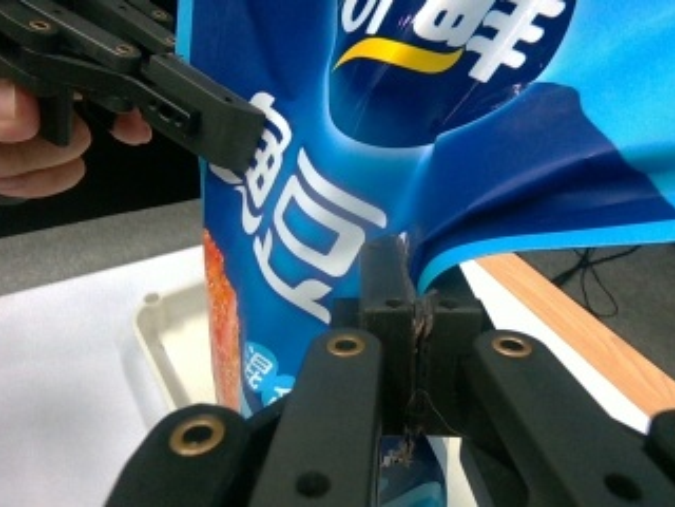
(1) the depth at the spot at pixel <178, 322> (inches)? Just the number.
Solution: 17
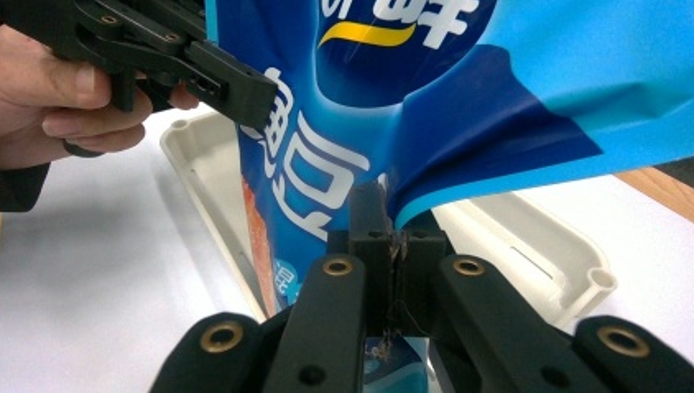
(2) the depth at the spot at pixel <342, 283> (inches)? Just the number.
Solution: 3
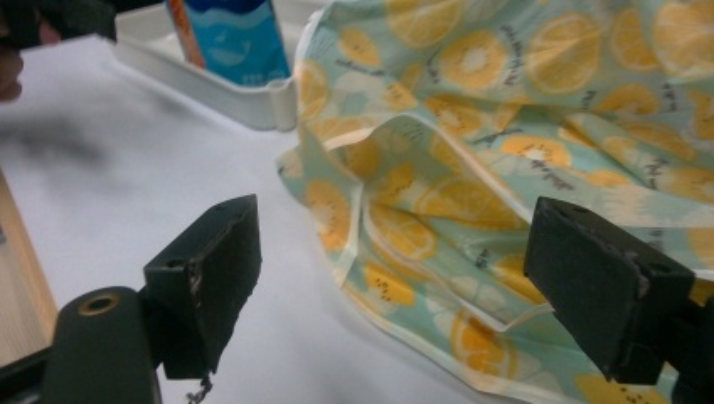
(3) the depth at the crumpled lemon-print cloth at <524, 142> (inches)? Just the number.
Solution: 10
